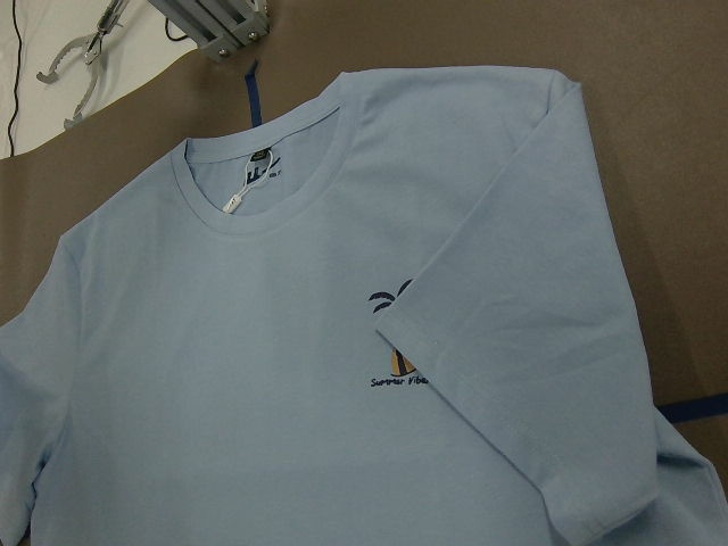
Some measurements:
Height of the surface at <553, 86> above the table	0 mm.
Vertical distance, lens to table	323 mm.
